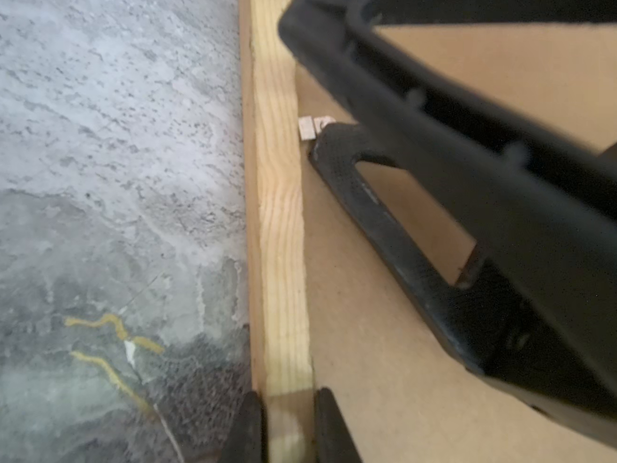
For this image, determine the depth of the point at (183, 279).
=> Around 0.101 meters.
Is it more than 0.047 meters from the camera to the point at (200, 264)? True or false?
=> True.
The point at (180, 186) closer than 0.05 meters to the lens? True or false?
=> False.
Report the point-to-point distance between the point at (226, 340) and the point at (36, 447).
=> Around 0.056 meters.
